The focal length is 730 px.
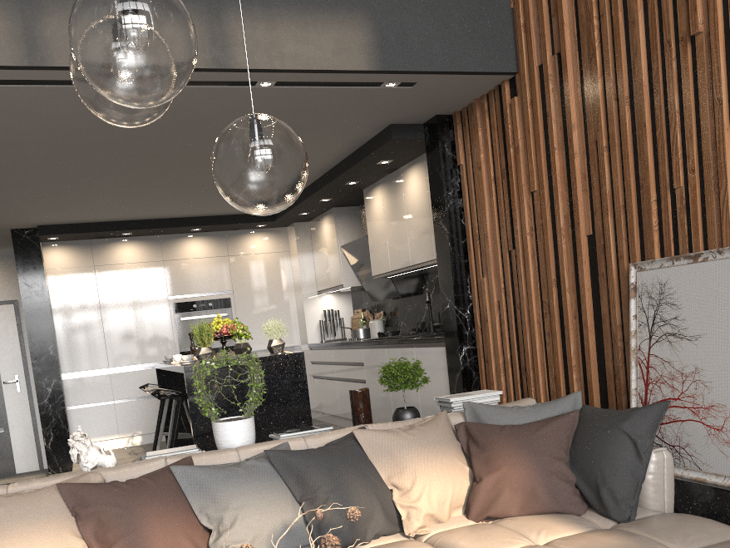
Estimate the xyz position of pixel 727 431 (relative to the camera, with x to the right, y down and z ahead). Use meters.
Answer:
(1.53, 0.66, 3.02)

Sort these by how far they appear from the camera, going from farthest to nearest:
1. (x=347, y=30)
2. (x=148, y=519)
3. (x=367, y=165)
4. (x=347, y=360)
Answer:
(x=347, y=360), (x=367, y=165), (x=347, y=30), (x=148, y=519)

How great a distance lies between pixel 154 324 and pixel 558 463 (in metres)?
5.94

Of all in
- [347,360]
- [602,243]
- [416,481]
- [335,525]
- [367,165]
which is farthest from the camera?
[347,360]

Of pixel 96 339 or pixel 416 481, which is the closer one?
pixel 416 481

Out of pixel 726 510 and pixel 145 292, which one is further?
pixel 145 292

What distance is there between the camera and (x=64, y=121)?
4.35m

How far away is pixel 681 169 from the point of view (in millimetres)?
3361

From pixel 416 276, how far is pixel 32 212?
358 cm

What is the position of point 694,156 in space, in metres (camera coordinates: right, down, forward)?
(1.41, -0.49, 3.28)

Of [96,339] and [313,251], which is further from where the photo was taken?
[313,251]

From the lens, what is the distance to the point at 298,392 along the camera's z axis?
542 cm

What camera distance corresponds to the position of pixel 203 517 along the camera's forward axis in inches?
111

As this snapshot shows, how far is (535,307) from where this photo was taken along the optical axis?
4421 mm

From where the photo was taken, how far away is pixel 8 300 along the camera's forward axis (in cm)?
858

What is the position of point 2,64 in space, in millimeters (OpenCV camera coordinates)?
(-1642, -932, 3468)

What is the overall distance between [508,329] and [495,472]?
1.68m

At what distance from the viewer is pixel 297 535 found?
2881 mm

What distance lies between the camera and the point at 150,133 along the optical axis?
478 cm

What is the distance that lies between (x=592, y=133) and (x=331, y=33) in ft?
4.75

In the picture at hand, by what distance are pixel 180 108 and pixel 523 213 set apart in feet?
6.83

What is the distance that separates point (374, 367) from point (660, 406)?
3.73 meters

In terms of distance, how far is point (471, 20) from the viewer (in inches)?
173
